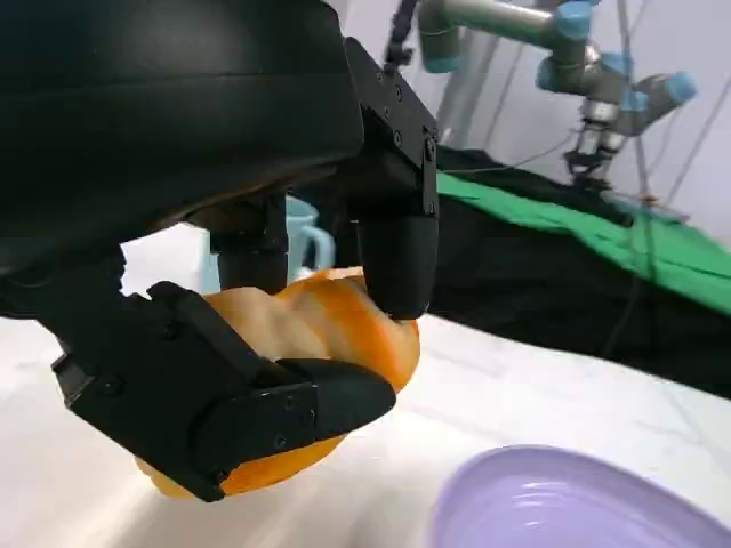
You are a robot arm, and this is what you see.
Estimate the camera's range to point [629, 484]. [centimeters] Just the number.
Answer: 25.3
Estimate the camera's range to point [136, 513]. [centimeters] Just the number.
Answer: 19.0
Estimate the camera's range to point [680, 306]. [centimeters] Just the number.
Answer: 63.9
